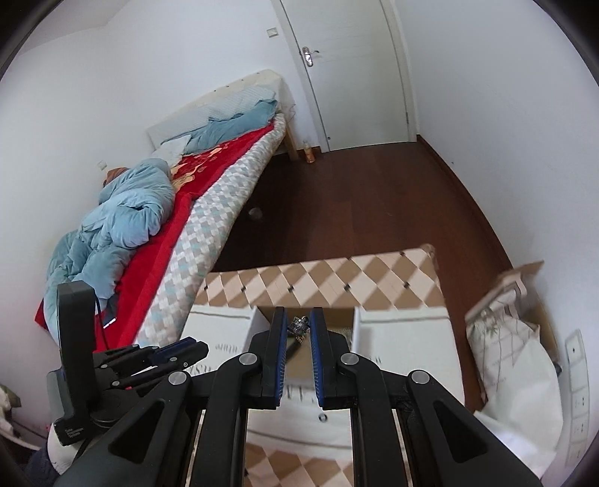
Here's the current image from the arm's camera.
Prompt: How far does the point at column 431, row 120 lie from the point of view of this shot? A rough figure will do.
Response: 134 cm

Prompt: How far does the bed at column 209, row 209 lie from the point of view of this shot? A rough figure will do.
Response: 84 cm

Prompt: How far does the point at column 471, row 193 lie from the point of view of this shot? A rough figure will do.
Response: 102 cm

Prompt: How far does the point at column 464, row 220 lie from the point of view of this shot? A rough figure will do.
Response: 104 cm

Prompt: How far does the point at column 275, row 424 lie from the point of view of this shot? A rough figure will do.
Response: 30 cm

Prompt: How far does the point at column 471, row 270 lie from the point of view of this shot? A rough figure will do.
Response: 84 cm

